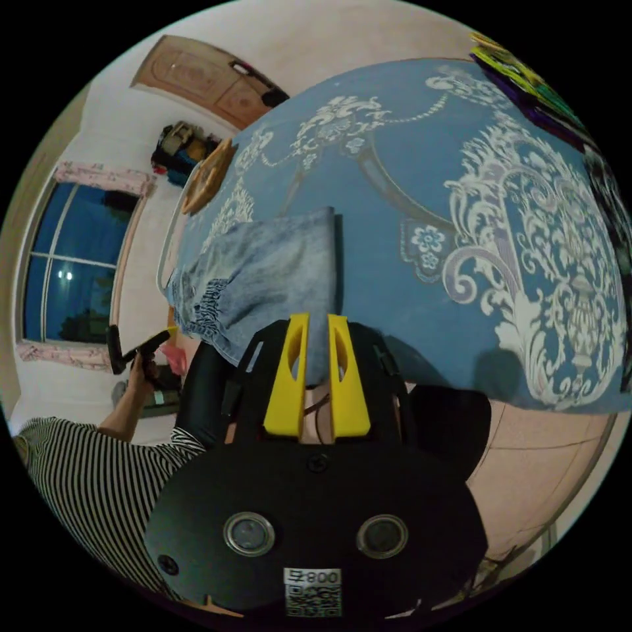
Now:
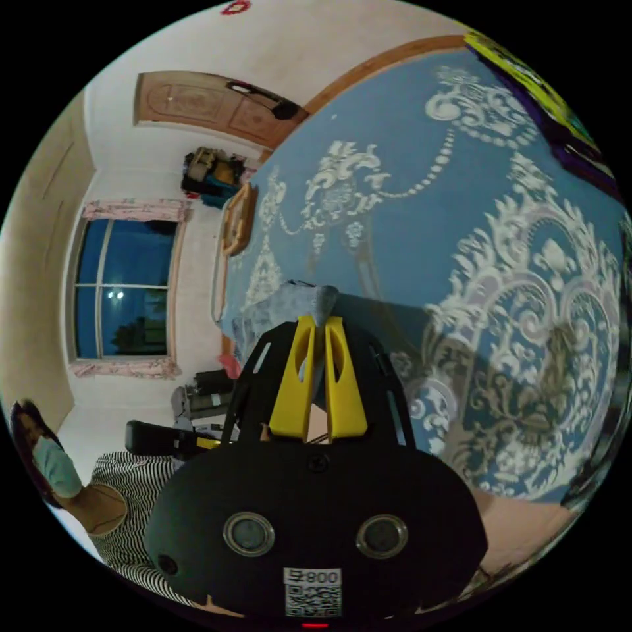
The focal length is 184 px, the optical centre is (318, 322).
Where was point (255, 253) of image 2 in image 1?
[223, 198]
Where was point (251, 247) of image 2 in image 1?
[218, 196]
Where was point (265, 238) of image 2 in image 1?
[239, 181]
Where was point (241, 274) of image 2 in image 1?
[200, 227]
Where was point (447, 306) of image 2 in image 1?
[466, 181]
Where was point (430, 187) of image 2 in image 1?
[429, 117]
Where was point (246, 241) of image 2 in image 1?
[214, 192]
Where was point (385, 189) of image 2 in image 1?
[387, 118]
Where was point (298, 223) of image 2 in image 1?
[284, 154]
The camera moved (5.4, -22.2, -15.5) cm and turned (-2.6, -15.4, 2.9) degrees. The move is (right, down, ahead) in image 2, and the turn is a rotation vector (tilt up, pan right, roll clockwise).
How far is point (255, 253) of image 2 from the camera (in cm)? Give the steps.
In image 1: (223, 198)
Lens distortion: too large to triangulate
Depth by eye ≈ 90.0 cm
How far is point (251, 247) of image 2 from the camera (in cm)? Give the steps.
In image 1: (218, 196)
Lens distortion: too large to triangulate
Depth by eye ≈ 96.3 cm
